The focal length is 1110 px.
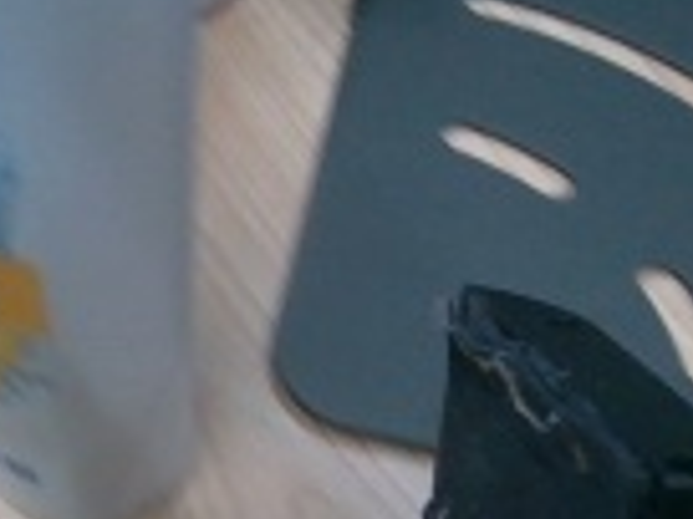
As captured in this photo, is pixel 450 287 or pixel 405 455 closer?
pixel 405 455

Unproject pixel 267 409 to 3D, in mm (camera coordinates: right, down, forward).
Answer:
(-13, 25, 183)

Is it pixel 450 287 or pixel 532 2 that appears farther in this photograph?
pixel 532 2

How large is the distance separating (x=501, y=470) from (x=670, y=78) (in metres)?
0.17

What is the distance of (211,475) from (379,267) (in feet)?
0.17

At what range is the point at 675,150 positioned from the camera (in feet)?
0.76

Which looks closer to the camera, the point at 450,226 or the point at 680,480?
the point at 680,480

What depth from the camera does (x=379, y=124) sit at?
0.23 metres

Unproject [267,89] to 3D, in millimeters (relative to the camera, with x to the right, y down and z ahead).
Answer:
(-17, -35, 230)

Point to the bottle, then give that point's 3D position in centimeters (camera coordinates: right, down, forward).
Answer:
(12, 99), at (-3.1, -1.5, 10.0)

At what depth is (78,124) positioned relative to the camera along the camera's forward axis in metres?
0.10

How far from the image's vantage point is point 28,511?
16.2 centimetres

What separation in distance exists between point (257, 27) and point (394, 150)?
45 mm

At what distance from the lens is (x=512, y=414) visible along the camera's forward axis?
9.3 cm

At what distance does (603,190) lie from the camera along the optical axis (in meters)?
0.22

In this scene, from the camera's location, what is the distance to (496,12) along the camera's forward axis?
252 mm

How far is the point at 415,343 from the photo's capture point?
0.19 m
